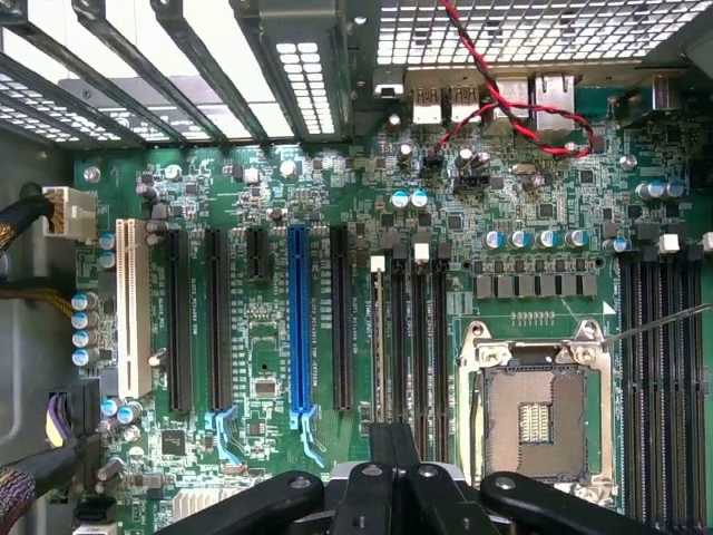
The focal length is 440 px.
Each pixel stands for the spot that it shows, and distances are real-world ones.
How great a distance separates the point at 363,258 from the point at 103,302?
0.134m

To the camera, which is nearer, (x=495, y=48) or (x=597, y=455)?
(x=495, y=48)

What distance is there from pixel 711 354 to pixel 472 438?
12.7 centimetres

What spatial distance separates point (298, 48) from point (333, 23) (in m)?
0.018

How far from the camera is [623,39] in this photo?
167mm

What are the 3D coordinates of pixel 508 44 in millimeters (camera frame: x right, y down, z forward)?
(59, -88, 168)

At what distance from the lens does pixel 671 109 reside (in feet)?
0.638

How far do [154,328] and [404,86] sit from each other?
170 mm

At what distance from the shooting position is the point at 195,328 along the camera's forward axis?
0.222m

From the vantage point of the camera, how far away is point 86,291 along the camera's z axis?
8.72 inches

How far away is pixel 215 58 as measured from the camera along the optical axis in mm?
137

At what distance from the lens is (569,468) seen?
0.217 metres

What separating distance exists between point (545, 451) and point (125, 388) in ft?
0.680

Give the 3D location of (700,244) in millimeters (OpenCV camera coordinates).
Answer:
(158, -13, 198)

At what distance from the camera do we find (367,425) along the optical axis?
0.721 feet

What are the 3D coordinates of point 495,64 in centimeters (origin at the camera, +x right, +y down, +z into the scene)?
(5.9, -8.8, 18.4)

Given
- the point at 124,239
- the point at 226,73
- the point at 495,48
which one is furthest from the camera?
the point at 124,239

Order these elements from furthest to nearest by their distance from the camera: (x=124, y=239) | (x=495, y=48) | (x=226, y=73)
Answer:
(x=124, y=239), (x=495, y=48), (x=226, y=73)

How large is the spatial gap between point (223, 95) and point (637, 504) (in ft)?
0.883

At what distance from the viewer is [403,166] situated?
0.726 feet

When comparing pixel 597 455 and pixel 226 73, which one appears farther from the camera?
pixel 597 455

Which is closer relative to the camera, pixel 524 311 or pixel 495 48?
pixel 495 48

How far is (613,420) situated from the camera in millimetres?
219
